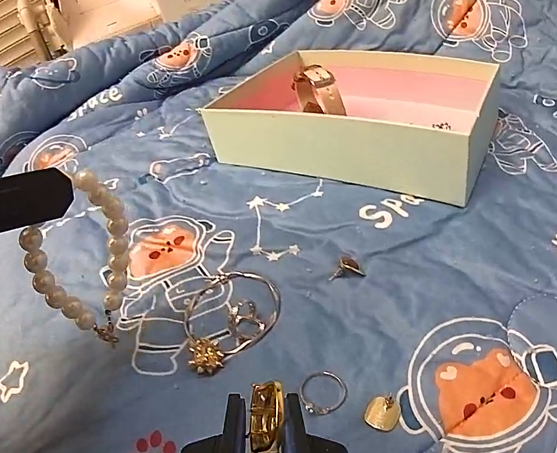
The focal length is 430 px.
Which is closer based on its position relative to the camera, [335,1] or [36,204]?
[36,204]

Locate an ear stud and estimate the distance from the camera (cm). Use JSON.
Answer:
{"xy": [347, 264], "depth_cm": 22.2}

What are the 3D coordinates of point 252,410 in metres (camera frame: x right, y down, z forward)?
(-0.007, 0.054, 0.117)

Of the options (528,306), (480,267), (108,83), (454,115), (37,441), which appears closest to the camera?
(37,441)

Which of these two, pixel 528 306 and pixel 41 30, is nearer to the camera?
pixel 528 306

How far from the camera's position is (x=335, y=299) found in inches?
8.19

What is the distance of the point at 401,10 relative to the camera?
0.409m

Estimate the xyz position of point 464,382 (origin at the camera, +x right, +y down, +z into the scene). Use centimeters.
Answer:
(8.1, 6.4, 16.1)

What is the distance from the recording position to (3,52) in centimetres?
125.9

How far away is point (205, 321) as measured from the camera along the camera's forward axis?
0.689 ft

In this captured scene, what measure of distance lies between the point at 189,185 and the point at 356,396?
0.692ft

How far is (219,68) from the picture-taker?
0.516 m

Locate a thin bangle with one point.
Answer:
(232, 309)

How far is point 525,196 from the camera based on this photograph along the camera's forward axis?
0.802ft

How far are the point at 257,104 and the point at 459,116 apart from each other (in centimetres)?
17.8

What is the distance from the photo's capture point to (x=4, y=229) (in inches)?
4.83

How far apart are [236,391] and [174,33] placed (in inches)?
18.96

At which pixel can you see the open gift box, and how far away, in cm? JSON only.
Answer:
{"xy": [358, 154], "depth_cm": 26.7}

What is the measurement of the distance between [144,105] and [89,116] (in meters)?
0.067

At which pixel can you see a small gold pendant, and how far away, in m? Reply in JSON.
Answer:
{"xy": [382, 412], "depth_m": 0.158}

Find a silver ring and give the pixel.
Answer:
(322,393)

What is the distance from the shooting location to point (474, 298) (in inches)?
7.61

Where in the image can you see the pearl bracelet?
(84, 264)
